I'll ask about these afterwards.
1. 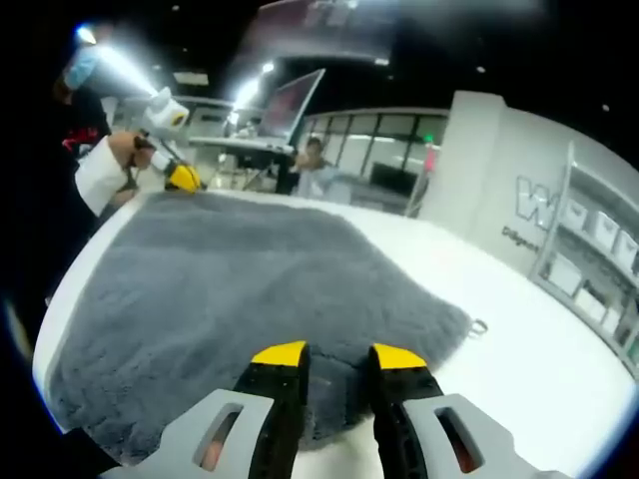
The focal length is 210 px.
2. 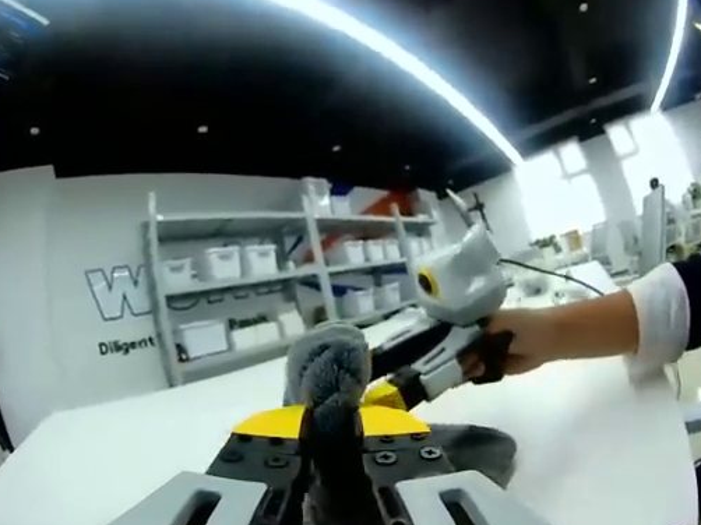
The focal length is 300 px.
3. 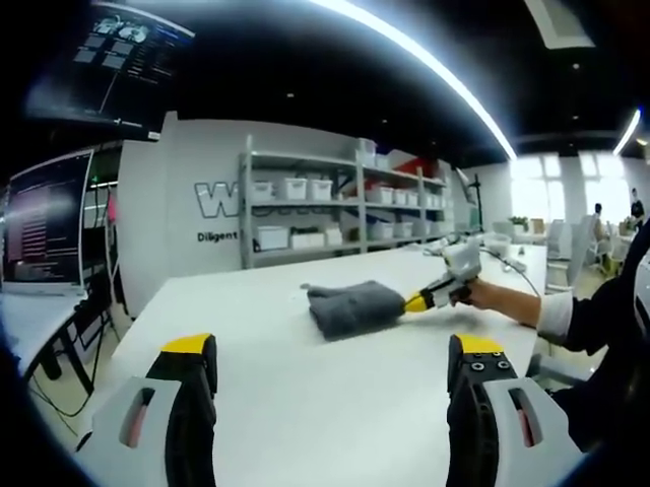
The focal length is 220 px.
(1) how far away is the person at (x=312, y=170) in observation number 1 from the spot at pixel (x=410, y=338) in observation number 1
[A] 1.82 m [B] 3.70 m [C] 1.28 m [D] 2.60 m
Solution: D
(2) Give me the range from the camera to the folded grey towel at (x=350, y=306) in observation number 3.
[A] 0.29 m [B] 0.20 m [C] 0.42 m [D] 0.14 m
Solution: C
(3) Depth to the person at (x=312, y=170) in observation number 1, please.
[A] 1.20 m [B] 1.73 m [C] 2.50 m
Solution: C
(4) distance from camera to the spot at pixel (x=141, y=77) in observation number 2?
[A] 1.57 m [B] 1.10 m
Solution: A
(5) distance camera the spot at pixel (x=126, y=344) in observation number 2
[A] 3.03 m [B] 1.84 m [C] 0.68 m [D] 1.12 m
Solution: B
